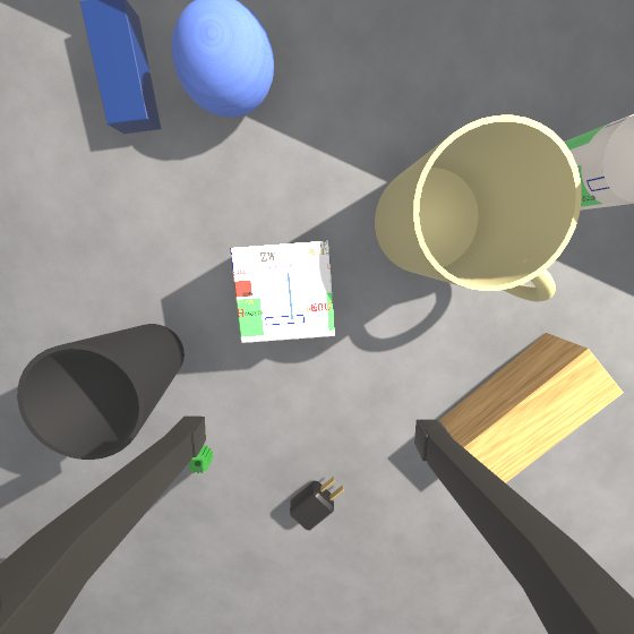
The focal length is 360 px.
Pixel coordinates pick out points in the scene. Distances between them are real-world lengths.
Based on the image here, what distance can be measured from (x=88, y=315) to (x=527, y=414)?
372mm

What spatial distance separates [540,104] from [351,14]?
0.163 meters

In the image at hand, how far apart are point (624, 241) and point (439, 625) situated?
1.394 feet

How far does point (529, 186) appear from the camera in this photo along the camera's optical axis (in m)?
0.221

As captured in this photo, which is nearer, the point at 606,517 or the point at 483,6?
the point at 483,6

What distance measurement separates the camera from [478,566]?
1.213ft

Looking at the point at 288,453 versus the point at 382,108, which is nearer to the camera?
the point at 382,108

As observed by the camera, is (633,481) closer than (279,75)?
No

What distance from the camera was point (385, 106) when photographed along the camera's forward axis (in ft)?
0.920

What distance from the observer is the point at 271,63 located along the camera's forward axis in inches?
9.33

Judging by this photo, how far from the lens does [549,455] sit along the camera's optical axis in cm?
34.5

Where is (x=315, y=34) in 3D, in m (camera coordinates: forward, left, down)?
(0.269, 0.001, -0.213)

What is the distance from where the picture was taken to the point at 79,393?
258 mm

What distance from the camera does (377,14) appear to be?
0.877ft

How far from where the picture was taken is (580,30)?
272 millimetres

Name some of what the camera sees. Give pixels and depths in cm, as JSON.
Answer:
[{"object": "gear", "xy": [202, 460], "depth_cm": 32.3}, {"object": "charger", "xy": [314, 504], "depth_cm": 32.5}, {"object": "bottle", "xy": [606, 164], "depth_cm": 20.2}, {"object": "ball", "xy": [222, 57], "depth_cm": 21.5}, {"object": "block", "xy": [531, 405], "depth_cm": 27.8}, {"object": "cup", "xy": [96, 391], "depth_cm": 27.2}]

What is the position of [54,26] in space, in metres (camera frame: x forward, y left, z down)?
(0.265, 0.195, -0.216)

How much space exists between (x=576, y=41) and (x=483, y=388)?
285 mm
